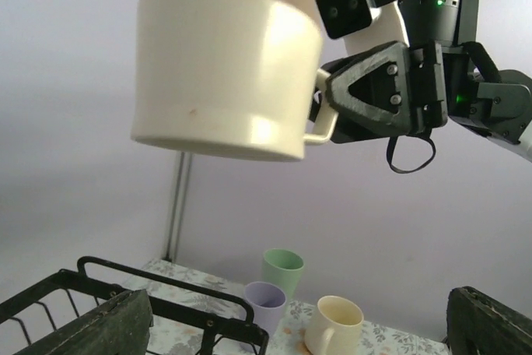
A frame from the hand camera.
Prompt: What forward distance along the gripper's axis separates the fingertips from the rack at column 70, row 286? Give it in cm. Roughly is fine. Just the number.
Response: 17

Prompt: Relative to my fingertips, how far to the side is the rack at column 70, row 286? Give it in cm. Roughly is fine. Just the number. Use signs: + is left.
Response: +21

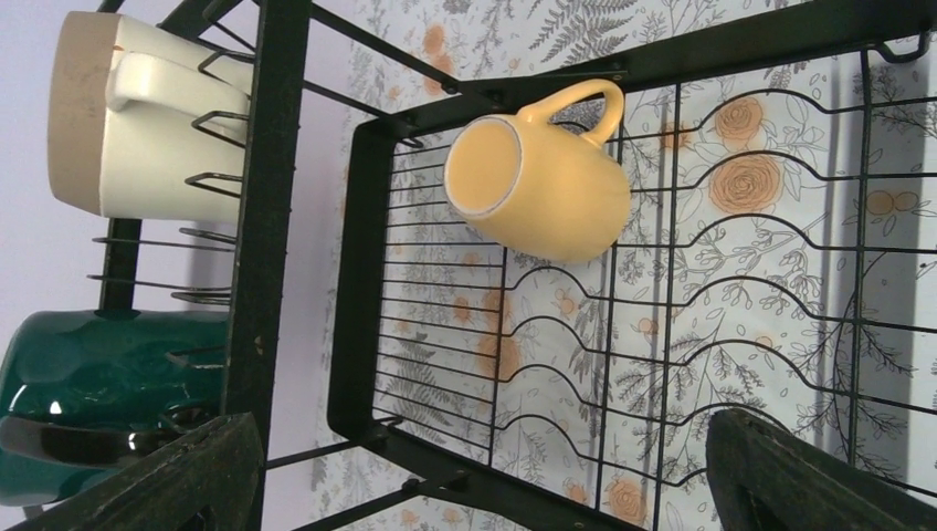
Prompt: What forward distance along the gripper's axis separates the fingertips from the tan cup at column 535, row 181? Give it in cm. Roughly is fine. Just the number.
Response: 17

Prompt: Relative to my fingertips, how far to the side is the dish rack at column 824, row 28? Give it in cm. Roughly is fine. Just the number. Use signs: + is left.
Response: -17

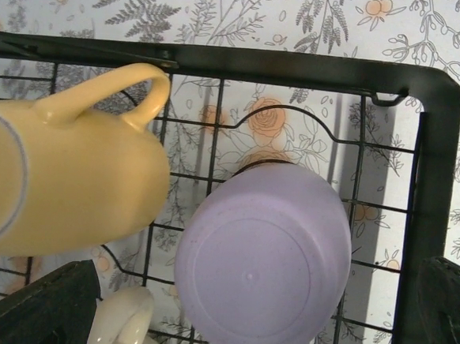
Prompt: What forward distance along the gripper's axis separates the fingertips from the dish rack at column 378, row 84? Give it in cm. Roughly is fine. Just the number.
Response: 12

Prompt: Relative to my fingertips, how far to the side is the yellow cup at column 41, row 171? Give it in cm. Roughly is fine. Just the number. Positive means left.
Response: +8

